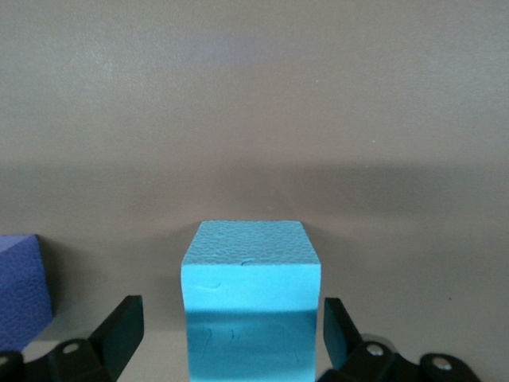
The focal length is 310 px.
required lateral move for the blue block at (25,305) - Left
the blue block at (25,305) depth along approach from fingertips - 1.3 cm
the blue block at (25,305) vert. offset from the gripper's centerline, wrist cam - 0.8 cm down
